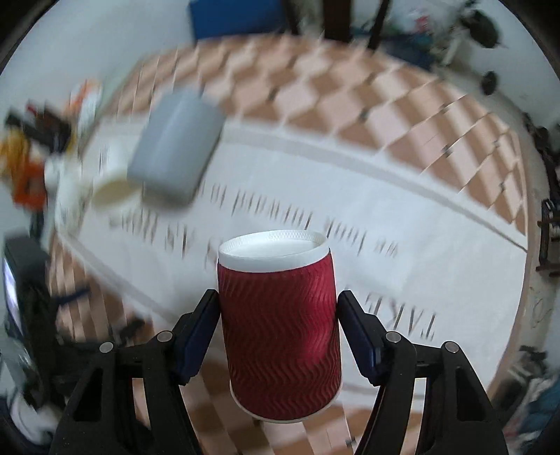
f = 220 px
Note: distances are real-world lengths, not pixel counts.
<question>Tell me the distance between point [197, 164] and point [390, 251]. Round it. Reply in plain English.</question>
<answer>They're about 0.21 metres apart.</answer>
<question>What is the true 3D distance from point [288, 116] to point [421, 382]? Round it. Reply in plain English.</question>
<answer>The distance is about 0.34 metres.</answer>
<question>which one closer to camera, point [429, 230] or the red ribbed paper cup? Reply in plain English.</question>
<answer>Closer: the red ribbed paper cup</answer>
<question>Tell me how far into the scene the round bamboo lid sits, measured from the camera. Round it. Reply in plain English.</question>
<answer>I don't see the round bamboo lid anywhere in the frame.</answer>
